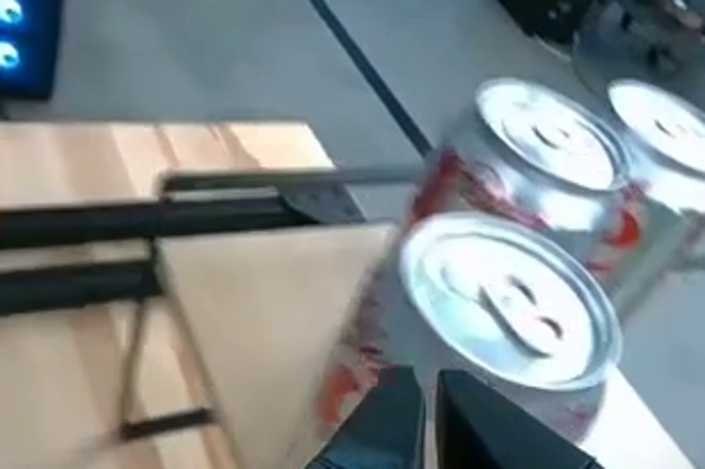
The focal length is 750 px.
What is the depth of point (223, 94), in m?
2.146
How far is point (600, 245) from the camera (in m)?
0.276
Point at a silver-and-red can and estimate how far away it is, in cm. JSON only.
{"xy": [527, 163], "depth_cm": 22.4}
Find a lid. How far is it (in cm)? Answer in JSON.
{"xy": [507, 298], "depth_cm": 17.1}
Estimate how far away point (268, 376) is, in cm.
28.7
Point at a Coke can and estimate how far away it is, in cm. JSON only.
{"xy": [685, 161], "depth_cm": 26.0}
